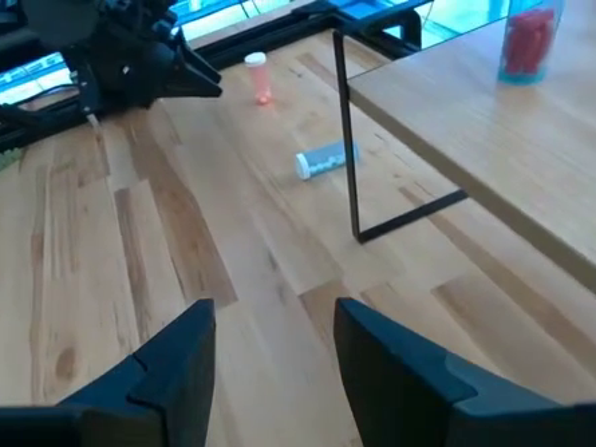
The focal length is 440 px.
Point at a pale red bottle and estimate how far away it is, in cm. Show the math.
Pixel: (256, 59)
Opposite edges: (254, 52), (262, 104)
Span in the image = √((262 - 254)² + (104 - 52)²) = 53 px
True span ≈ 6.7 cm
Depth = focal length · true span / span in the image = 440 · 6.7 / 53 = 55.6 cm
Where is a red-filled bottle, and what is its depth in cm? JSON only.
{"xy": [518, 54], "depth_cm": 22.9}
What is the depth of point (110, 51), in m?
0.469
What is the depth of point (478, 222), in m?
0.364
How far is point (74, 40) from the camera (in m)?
0.410
